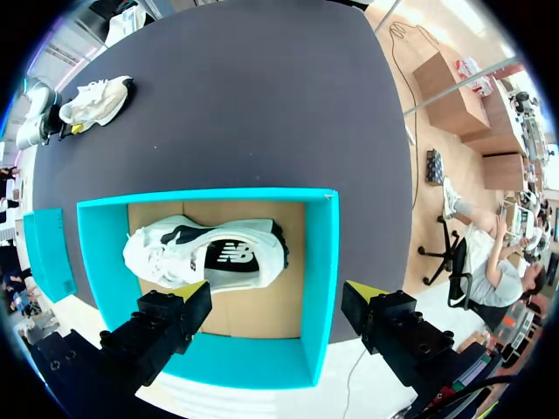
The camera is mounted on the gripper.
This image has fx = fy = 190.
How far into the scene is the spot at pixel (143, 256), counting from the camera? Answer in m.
0.218 metres
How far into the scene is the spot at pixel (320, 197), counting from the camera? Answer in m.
0.176 metres
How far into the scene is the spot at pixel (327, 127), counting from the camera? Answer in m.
0.298 metres
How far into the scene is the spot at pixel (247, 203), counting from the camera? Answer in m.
0.300 metres
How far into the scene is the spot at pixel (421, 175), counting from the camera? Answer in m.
1.086 metres
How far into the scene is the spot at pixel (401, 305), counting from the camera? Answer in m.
0.061 metres
